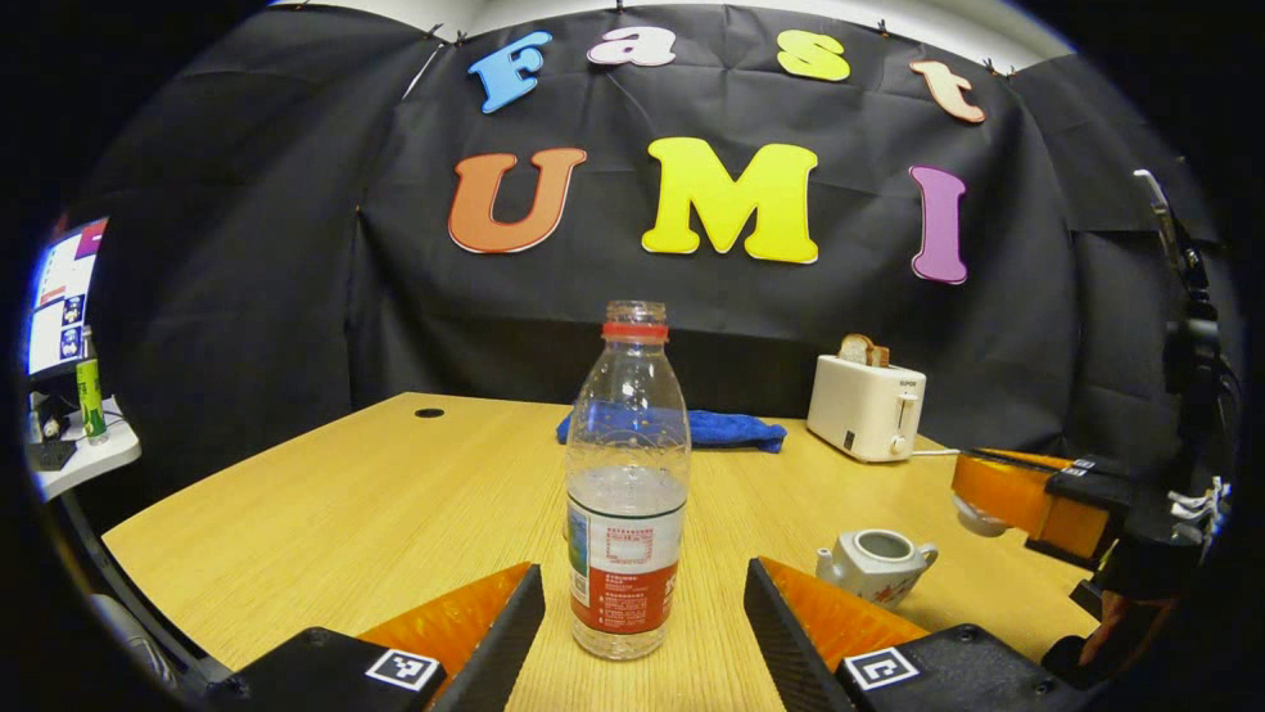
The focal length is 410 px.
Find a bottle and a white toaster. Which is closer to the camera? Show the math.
Bottle: pixel (631, 423), depth ≈ 16.0 cm
White toaster: pixel (864, 397), depth ≈ 52.1 cm
Compare the depths: 16.0 < 52.1
Closer to the camera: bottle
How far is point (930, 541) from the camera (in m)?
0.313
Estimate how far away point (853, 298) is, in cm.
70.9
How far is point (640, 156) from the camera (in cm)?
65.7
